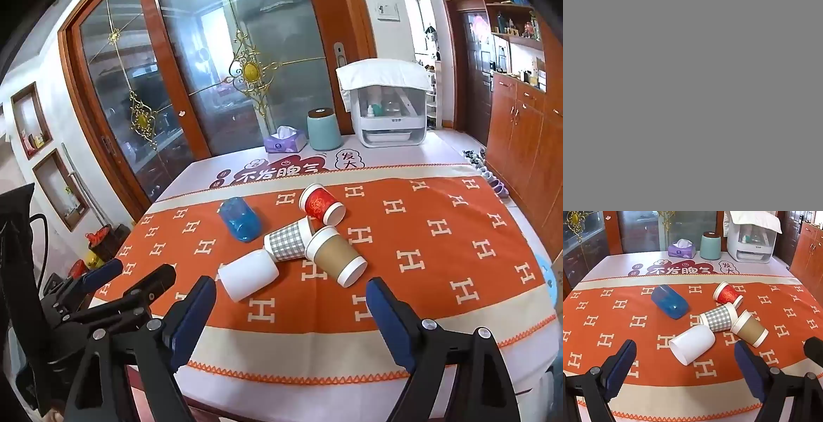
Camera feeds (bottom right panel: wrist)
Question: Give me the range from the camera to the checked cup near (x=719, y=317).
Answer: 35.0 centimetres.

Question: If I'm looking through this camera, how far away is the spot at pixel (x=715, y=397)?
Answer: 26.9 centimetres.

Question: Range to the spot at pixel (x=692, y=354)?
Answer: 30.0 centimetres.

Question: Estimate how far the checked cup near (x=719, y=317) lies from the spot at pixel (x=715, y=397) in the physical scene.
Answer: 18.9 centimetres.

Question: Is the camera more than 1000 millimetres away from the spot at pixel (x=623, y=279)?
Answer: No.

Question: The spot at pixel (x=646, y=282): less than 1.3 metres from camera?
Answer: Yes.

